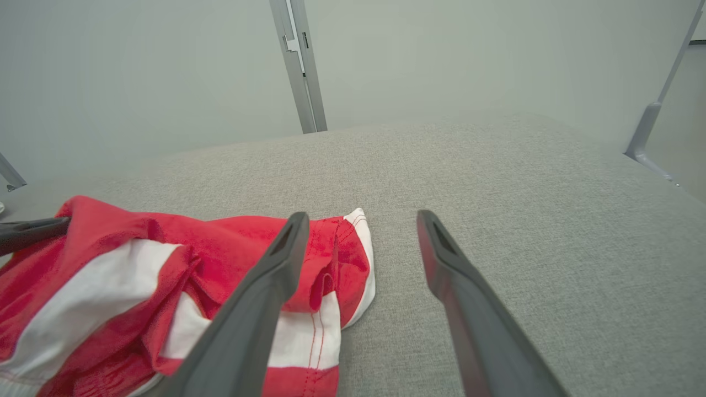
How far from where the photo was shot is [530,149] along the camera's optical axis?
34.3cm

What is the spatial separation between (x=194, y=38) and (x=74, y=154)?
0.519 metres

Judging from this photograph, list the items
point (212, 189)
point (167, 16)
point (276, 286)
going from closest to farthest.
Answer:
point (276, 286) < point (212, 189) < point (167, 16)

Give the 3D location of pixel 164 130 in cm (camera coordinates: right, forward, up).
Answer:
(-51.5, 73.5, 18.2)

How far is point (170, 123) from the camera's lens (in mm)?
726

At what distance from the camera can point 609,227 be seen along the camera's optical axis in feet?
0.749

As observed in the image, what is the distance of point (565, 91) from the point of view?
0.733 m

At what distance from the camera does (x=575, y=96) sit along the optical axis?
73.9 cm

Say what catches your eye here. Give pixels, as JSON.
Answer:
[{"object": "garment", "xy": [137, 264]}]

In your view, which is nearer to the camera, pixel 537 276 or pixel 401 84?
pixel 537 276

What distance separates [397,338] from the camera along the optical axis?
6.95 inches

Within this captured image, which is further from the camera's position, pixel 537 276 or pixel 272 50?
pixel 272 50

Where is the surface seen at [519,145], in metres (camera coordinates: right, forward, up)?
(0.219, 0.350, 0.067)

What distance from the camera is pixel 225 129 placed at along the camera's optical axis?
29.31 inches

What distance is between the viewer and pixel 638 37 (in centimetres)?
65.6

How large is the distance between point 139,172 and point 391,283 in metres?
0.423

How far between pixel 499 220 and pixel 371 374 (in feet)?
0.561

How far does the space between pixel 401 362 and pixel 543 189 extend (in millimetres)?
227
